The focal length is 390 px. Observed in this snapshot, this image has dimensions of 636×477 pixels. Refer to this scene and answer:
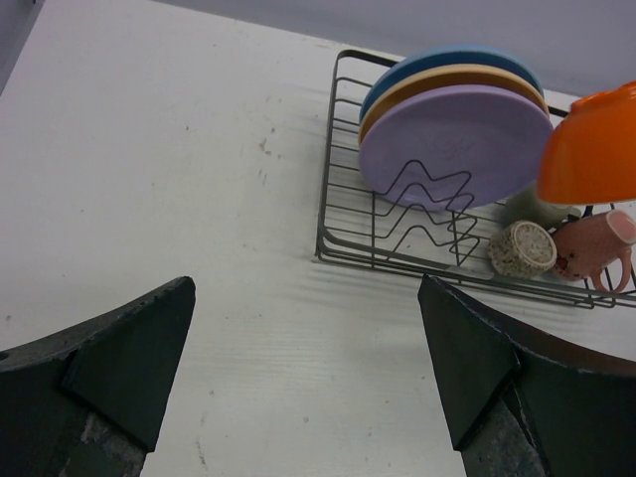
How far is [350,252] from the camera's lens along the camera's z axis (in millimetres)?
454

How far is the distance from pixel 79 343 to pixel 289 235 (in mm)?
364

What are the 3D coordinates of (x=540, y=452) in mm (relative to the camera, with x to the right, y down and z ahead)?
(42, 41, 75)

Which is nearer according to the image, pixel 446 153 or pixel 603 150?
pixel 603 150

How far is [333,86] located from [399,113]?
7.11 inches

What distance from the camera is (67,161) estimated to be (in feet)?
1.375

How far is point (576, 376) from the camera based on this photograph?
6.5 centimetres

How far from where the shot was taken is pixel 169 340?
0.130 metres

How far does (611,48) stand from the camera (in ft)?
2.212

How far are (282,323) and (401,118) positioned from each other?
0.774 feet

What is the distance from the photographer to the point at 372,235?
18.53 inches

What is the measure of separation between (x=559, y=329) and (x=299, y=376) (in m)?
0.341

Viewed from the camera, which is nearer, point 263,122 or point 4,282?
point 4,282

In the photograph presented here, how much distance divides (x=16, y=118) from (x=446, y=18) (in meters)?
0.619

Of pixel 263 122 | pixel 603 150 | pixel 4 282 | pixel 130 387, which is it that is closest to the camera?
pixel 130 387

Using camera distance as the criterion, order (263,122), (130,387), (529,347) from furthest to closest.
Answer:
(263,122) → (130,387) → (529,347)

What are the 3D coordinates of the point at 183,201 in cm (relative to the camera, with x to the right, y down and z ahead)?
(-15.8, -4.5, 43.3)

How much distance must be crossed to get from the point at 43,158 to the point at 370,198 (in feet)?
1.224

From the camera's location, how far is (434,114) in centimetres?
36.2

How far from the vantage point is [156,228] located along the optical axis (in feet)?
1.354

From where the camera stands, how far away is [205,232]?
0.425 m

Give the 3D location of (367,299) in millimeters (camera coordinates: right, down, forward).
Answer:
(48, 65, 438)

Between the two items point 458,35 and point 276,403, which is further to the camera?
point 458,35
